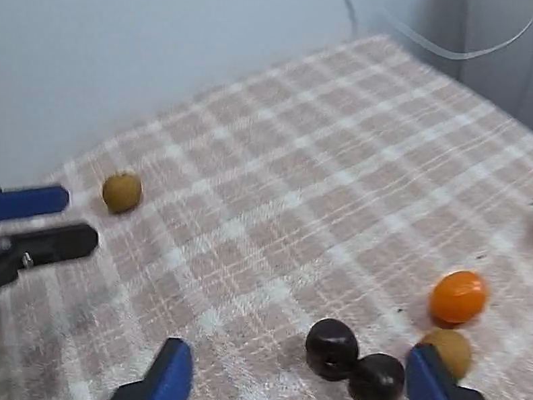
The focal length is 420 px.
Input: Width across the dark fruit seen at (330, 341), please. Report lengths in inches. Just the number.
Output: 1.0
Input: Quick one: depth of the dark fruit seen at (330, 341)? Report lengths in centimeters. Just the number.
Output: 17.3
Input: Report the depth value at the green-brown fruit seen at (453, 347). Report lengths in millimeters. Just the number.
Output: 163
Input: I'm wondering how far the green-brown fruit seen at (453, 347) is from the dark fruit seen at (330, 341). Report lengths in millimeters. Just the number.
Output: 53
